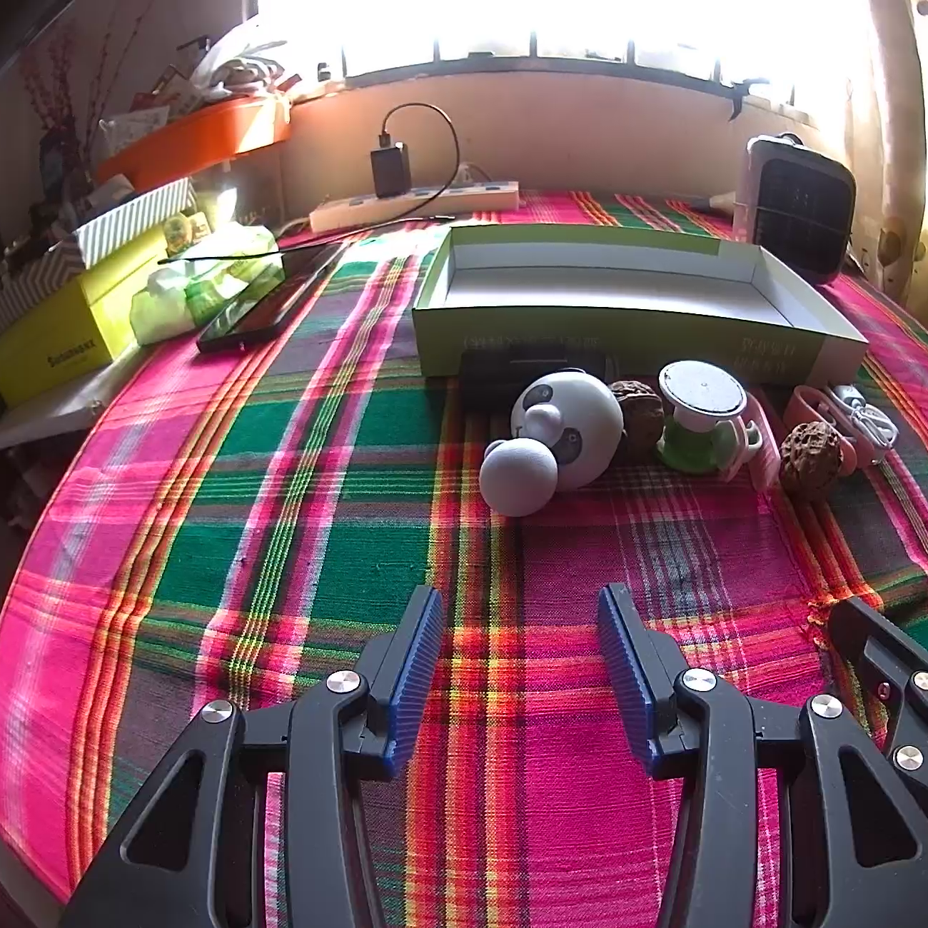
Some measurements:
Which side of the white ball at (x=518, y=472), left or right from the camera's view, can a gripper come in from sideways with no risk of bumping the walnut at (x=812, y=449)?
left
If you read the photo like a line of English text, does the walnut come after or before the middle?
after
